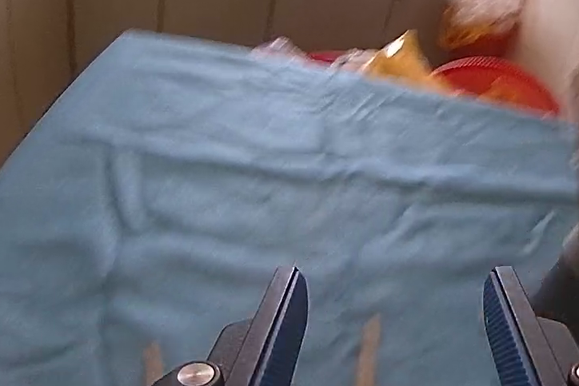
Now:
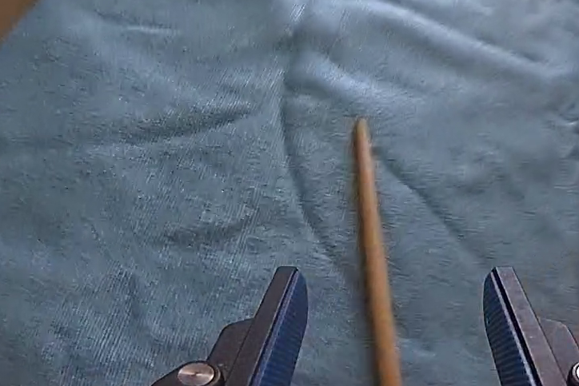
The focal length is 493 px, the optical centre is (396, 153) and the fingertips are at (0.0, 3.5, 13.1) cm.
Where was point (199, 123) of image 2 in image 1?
[46, 355]
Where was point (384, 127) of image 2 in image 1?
[174, 343]
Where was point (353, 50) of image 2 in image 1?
[151, 285]
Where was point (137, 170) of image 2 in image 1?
out of view
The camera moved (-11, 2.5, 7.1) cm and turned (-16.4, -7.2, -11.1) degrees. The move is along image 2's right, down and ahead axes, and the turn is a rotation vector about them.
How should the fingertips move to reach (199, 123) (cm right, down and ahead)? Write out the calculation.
Same point in image 1: (46, 355)
Lens distortion: too large to triangulate
Depth by eye ~ 19.5 cm
Right of the camera ~ -8.3 cm
Down from the camera ~ -1.2 cm
From the fingertips = (right, down, depth) - fingertips = (-8.3, -1.2, 19.5) - (0.0, 3.5, 13.1) = (-8.3, -4.7, 6.4) cm
Is that point where the fingertips would close? no
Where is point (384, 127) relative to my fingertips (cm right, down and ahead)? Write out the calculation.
Same point in image 1: (174, 343)
Lens distortion: too large to triangulate
Depth by eye ~ 22.7 cm
Right of the camera = (x - centre x) * depth / focal length = (384 - 396) * 22.7 / 493 = -0.6 cm
Down from the camera = (y - centre y) * depth / focal length = (127 - 153) * 22.7 / 493 = -1.2 cm
From the fingertips = (right, down, depth) - fingertips = (-0.6, -1.2, 22.7) - (0.0, 3.5, 13.1) = (-0.6, -4.7, 9.6) cm
Is that point where the fingertips would close? no
